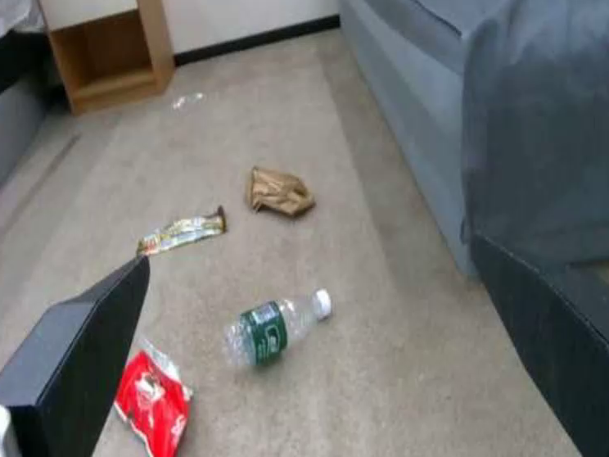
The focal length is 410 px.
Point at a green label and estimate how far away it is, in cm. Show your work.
Location: (263, 319)
Edges: (252, 337), (285, 326)
Span in pixels = sqrt((285 - 252)^2 + (337 - 326)^2) = 35 px
True span: about 5.1 cm
Distance = focal length * true span / span in pixels = 410 * 5.1 / 35 = 59.7 cm
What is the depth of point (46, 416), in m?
0.068
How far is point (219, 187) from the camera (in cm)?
104.2
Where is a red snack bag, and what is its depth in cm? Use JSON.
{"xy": [152, 397], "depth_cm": 55.9}
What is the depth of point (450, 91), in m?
0.556
